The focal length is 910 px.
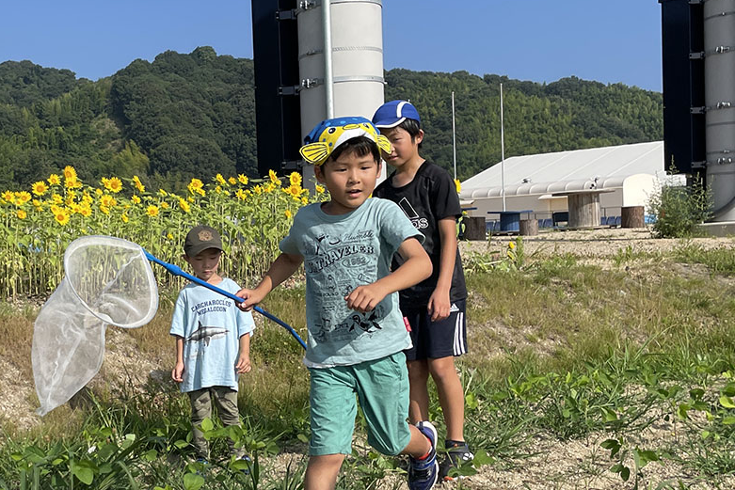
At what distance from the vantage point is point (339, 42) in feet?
33.8

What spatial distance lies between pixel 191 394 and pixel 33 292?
3151mm

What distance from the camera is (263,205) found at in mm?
7821

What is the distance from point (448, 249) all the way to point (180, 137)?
1916 inches

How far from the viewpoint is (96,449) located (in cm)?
333

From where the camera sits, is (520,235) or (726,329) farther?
(520,235)

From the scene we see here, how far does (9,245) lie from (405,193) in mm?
4128

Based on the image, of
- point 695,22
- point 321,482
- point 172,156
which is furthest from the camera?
point 172,156

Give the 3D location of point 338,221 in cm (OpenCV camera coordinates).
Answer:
(-10, -8, 296)

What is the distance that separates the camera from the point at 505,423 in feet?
13.8

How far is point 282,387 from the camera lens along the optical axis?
17.1 feet

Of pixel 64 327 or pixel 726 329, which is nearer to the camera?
pixel 64 327

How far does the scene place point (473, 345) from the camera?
266 inches

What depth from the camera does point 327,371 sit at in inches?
112

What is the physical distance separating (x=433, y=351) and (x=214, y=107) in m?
52.2

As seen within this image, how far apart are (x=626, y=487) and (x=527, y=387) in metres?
1.28

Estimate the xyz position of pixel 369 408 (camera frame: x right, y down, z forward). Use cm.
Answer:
(1, 52, 287)

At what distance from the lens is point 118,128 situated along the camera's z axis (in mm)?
55460

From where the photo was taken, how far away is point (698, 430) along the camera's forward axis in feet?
13.2

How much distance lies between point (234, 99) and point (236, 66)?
12522mm

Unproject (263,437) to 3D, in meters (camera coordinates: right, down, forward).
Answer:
(-0.49, 0.90, 4.19)

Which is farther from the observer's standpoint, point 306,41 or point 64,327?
point 306,41

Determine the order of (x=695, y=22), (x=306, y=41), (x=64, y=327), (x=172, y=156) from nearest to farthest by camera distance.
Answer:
(x=64, y=327), (x=306, y=41), (x=695, y=22), (x=172, y=156)
